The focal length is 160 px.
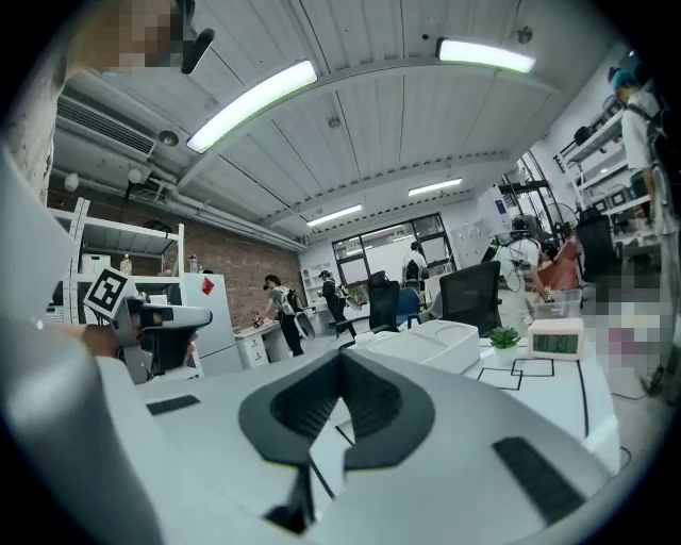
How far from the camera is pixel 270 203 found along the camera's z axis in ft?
9.19

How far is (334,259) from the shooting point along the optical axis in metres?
4.40

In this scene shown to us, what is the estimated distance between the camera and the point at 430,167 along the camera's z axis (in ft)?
8.10

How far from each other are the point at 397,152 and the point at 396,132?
1.438ft

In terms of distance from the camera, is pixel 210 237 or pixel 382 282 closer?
pixel 382 282

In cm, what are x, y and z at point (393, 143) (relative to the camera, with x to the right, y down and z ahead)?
(76.3, -184.8, 194.2)

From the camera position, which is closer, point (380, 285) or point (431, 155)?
point (380, 285)

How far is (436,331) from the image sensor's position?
0.39 m

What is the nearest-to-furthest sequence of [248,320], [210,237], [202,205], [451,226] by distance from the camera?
[202,205]
[210,237]
[248,320]
[451,226]

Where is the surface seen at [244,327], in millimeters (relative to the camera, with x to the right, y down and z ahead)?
(-1655, 998, 2414)

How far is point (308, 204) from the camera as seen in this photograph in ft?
9.82

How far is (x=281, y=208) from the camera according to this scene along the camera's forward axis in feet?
10.03

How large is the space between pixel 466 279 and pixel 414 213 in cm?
361.0

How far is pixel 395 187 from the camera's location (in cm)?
318.6

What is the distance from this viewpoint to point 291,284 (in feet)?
13.43

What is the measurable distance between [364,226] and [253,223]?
110.06 inches

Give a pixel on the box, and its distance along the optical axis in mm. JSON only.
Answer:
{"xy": [426, 344], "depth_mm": 354}

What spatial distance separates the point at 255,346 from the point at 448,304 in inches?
89.89
